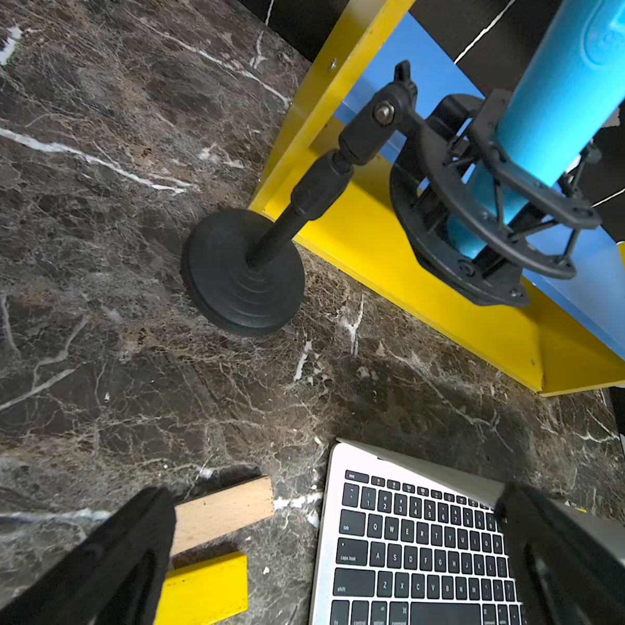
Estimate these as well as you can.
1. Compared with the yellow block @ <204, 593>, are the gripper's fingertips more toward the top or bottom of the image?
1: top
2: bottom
1: top
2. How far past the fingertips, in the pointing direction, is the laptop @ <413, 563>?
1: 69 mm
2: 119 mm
2: 119 mm
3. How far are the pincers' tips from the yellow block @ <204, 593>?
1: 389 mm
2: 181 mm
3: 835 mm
2: 181 mm
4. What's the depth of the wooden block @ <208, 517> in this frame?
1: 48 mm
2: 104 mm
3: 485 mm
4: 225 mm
4: 225 mm
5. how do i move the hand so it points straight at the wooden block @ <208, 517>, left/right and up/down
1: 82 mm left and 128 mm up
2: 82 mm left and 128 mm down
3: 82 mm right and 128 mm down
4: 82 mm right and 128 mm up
2: 82 mm left and 128 mm down
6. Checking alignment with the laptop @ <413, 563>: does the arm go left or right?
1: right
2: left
1: right
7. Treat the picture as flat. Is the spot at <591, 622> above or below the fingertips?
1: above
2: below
2: below
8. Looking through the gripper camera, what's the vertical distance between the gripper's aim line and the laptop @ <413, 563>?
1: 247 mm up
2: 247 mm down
2: 247 mm down
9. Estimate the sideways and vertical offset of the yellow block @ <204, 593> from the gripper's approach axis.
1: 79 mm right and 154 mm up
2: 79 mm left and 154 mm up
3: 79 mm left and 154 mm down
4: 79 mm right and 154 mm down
3: 79 mm left and 154 mm down
